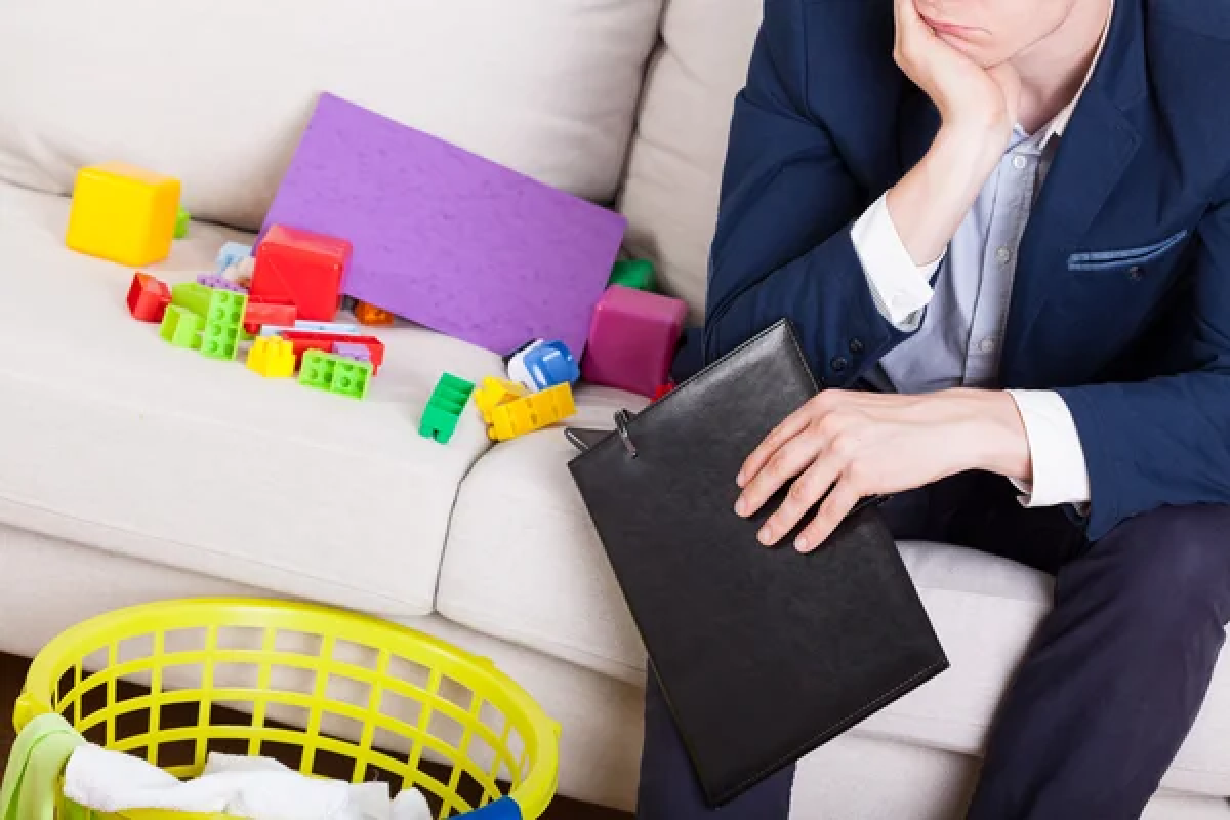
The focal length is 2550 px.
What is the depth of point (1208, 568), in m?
2.077
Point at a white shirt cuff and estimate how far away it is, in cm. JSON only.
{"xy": [892, 269], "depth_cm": 213.7}
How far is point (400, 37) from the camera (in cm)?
263.4
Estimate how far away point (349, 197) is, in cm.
258.1
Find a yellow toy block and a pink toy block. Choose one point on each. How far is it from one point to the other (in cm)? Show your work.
Yellow toy block: at (124, 214), depth ≈ 252.1 cm
Pink toy block: at (632, 339), depth ≈ 253.2 cm
Difference in the image plane ≈ 51.8 cm
Depth difference = 253.2 - 252.1 = 1.1 cm
Total distance = √(difference in the image plane² + depth difference²) = √(51.8² + 1.1²) = 51.8 cm
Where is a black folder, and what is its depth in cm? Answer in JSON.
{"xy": [739, 593], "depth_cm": 209.3}
